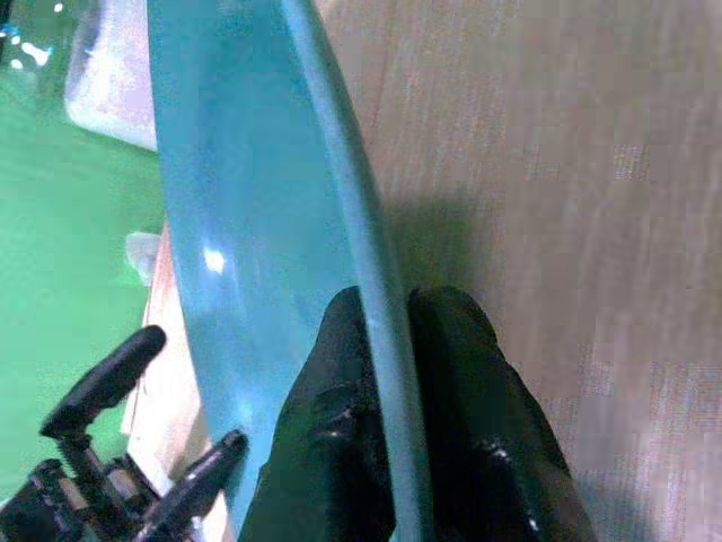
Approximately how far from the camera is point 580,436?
111 millimetres

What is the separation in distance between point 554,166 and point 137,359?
0.691ft

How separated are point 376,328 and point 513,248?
8.7 cm

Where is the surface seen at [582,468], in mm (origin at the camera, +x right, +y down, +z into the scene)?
(53, 49, 109)

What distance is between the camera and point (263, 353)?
200 millimetres

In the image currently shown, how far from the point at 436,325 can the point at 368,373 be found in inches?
0.65

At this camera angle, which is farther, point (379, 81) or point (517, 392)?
point (379, 81)

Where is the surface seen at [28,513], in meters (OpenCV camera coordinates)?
(-0.158, 0.117, 0.217)

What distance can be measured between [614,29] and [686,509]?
0.115m

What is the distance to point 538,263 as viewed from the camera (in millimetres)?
126

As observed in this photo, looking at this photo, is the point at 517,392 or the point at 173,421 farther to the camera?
the point at 173,421

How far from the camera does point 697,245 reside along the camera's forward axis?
9.8 cm

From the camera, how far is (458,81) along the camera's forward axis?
15.8cm

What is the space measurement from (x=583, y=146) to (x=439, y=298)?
71 millimetres

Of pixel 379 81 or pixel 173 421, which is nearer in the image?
pixel 379 81

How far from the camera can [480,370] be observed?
2.51 inches

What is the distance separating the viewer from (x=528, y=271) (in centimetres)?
12.8

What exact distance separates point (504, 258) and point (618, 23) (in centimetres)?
6.8

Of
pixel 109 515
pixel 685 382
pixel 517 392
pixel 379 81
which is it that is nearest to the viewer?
pixel 517 392

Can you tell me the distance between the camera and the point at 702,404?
0.093 metres

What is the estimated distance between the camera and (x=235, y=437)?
21.5 centimetres

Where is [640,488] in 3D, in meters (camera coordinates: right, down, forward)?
(0.061, 0.049, 0.100)

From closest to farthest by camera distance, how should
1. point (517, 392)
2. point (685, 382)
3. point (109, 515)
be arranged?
point (517, 392)
point (685, 382)
point (109, 515)
